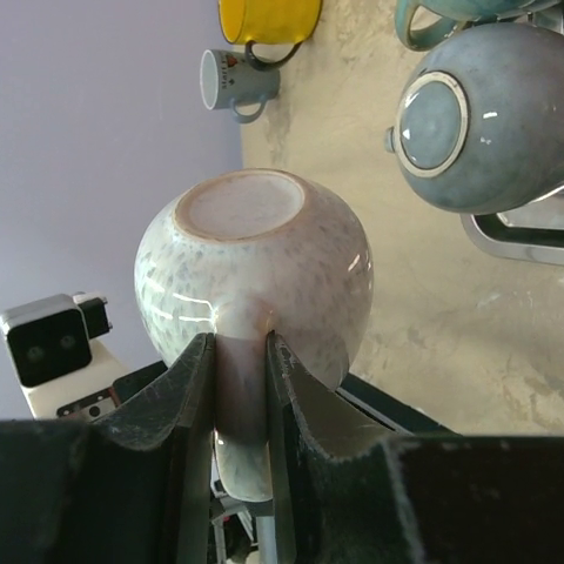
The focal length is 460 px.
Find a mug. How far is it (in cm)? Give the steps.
Location: (230, 85)
Edge pixels: (199, 70), (267, 100)
Size in pixels = √((267 - 199)² + (100 - 70)²) = 74 px
Physical size ≈ 9.5 cm
Distance = focal length · physical size / size in pixels = 460 · 9.5 / 74 = 59.1 cm
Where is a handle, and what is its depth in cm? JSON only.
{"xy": [262, 65], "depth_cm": 47.1}
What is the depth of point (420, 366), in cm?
41.1
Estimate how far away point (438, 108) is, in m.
0.230
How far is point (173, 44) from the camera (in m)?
0.714
